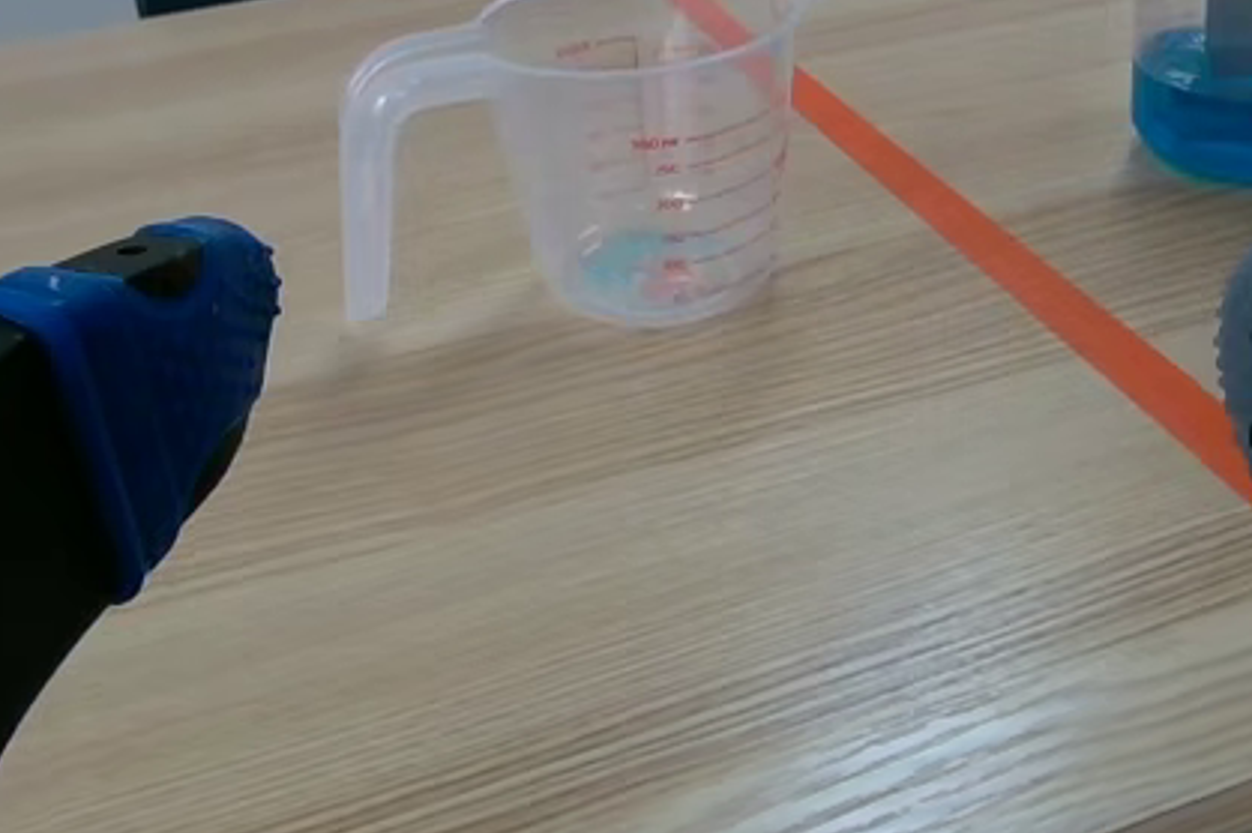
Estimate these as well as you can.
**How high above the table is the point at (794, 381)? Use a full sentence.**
Measured up from the table, the point at (794, 381) is at 0.0 centimetres.

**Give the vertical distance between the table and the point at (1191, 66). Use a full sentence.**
Measured up from the table, the point at (1191, 66) is at 3.9 centimetres.

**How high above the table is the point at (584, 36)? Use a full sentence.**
Relative to the table, the height of the point at (584, 36) is 6.8 centimetres.

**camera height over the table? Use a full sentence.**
The lens's height over the table is 19.2 centimetres.

